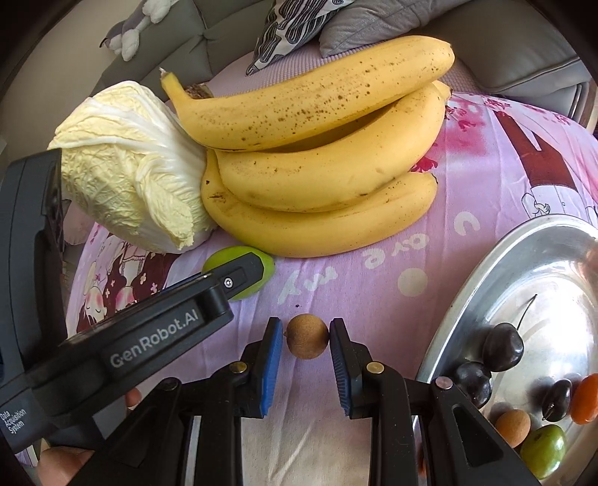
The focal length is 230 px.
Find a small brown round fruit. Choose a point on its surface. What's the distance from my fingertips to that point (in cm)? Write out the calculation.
Where the fingertips would meet: pixel (305, 326), depth ≈ 12.9 cm
Small brown round fruit: pixel (307, 341), depth ≈ 11.8 cm
Forward = object depth - fingertip depth = 11.8 - 12.9 = -1.1 cm
Right of the fingertips ≈ 0.1 cm
Down from the fingertips ≈ 0.5 cm
Total distance = √(forward² + right² + down²) = √((-1.1)² + 0.1² + 0.5²) = 1.2 cm
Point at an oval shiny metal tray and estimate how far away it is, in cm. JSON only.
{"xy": [496, 284], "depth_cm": 9.3}
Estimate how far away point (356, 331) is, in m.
0.133
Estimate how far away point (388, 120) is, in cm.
10.6
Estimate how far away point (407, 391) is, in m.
0.070
